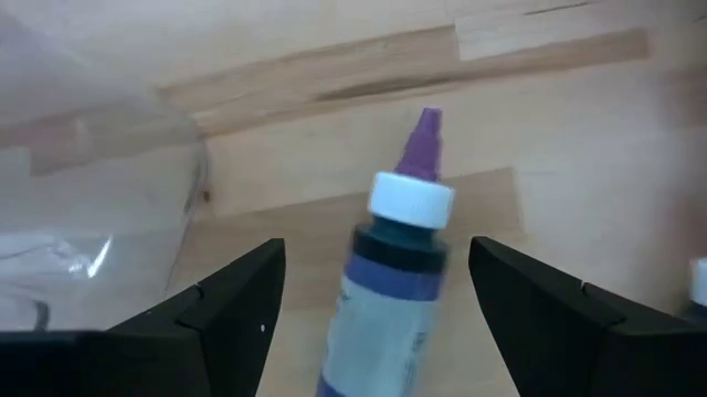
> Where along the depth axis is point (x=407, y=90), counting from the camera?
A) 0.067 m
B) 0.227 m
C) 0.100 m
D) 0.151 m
D
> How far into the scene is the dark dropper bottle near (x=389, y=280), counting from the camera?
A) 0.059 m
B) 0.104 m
B
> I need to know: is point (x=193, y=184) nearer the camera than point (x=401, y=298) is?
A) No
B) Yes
A
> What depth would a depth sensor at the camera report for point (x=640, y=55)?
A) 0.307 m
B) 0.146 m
B
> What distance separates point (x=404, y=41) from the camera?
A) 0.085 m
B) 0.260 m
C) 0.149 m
C
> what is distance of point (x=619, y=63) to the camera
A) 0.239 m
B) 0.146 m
B
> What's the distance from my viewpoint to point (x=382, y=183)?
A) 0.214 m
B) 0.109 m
B
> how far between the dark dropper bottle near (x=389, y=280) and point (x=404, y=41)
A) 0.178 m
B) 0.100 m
B
